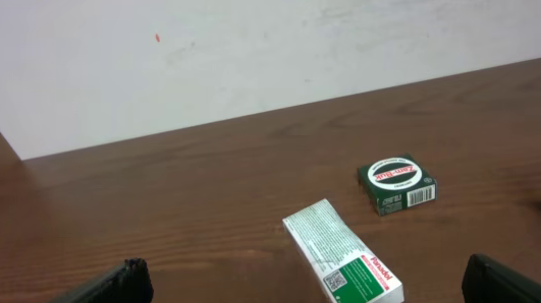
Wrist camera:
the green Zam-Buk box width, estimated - 6.5 centimetres
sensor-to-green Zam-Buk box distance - 33.5 centimetres
